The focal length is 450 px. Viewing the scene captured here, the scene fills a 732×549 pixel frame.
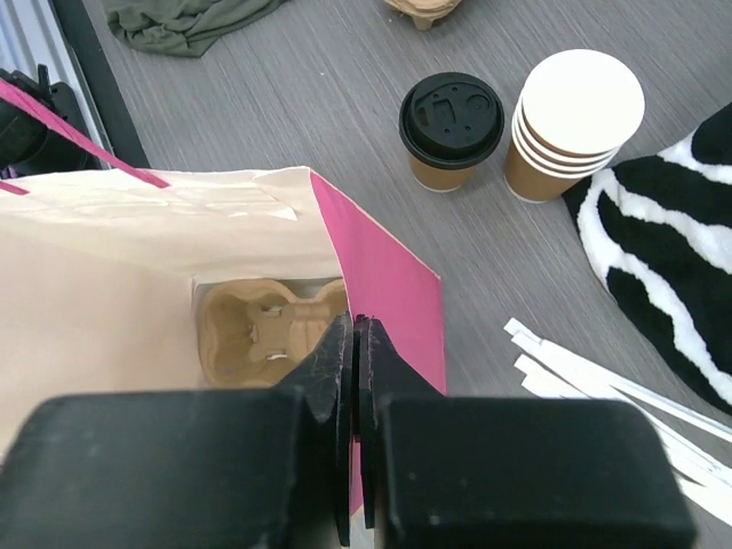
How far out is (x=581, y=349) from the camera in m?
0.419

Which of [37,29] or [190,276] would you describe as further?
[37,29]

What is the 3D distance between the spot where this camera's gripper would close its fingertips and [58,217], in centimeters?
17.6

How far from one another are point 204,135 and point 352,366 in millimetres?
467

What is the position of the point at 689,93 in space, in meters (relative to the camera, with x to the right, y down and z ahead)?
(0.339, -0.191, 0.468)

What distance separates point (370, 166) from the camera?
18.68 inches

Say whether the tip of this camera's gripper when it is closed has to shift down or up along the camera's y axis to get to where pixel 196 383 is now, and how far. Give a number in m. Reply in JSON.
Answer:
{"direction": "down", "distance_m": 0.078}

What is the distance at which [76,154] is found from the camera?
461mm

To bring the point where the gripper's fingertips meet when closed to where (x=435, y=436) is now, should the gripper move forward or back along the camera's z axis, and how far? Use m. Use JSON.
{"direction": "back", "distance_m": 0.117}

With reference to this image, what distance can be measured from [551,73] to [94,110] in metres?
0.490

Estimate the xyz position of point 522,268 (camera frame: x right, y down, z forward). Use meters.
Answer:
(0.152, -0.006, 0.440)

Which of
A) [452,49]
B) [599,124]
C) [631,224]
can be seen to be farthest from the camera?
[452,49]

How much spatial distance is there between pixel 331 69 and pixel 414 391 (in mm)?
492

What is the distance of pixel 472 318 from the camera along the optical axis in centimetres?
43.3

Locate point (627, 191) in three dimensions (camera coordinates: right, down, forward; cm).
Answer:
(24.2, -7.7, 41.4)

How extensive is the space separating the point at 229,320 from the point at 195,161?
0.669ft

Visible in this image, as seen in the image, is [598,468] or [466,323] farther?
[466,323]

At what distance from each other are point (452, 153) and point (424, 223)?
102 mm

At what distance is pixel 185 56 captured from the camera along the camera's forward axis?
0.518m

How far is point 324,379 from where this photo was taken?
9.0cm

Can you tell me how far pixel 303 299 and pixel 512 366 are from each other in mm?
207

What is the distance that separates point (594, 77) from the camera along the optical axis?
336 mm

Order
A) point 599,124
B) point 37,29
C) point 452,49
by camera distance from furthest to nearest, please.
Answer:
point 37,29, point 452,49, point 599,124

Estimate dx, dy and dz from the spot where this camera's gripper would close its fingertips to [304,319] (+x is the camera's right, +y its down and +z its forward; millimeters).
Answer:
(-49, 20, 220)

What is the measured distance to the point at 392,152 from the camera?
47.6cm

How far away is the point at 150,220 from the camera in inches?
8.84
